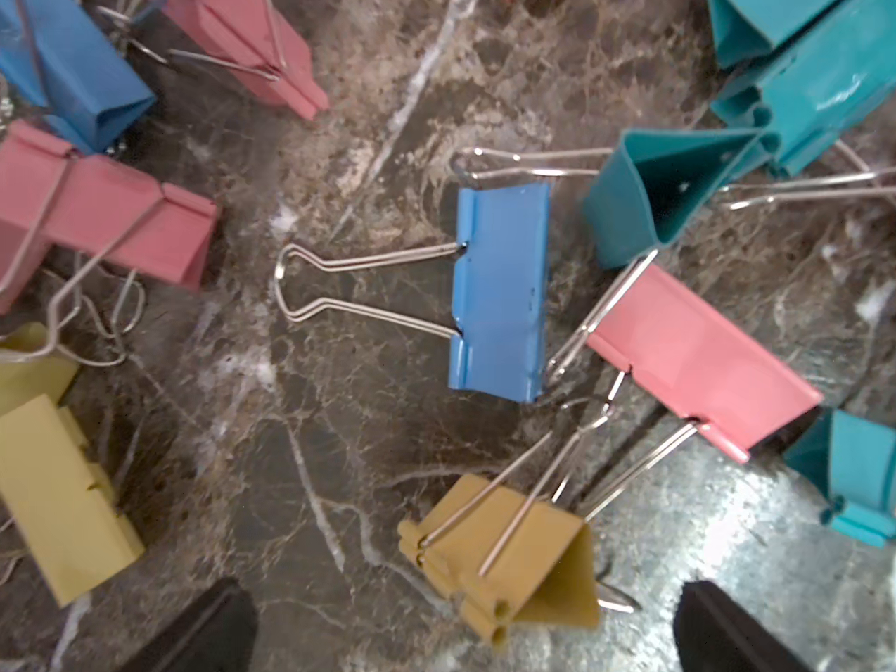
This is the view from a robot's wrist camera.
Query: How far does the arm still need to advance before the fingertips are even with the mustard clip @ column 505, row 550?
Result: 0.017 m
